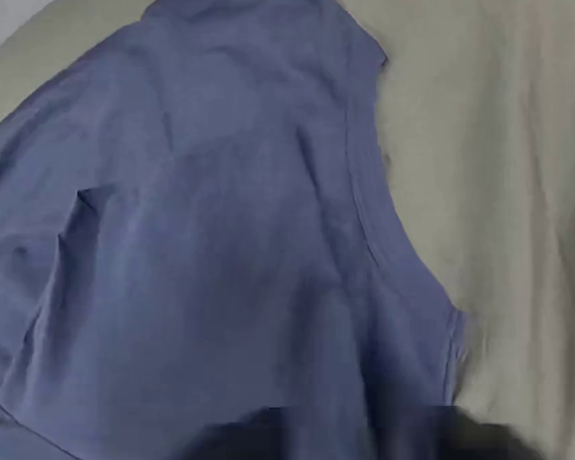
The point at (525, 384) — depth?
around 125mm
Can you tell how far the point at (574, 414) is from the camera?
around 112mm
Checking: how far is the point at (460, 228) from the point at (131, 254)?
around 201mm
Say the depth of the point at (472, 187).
around 173mm
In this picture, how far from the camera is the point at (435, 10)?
around 258mm
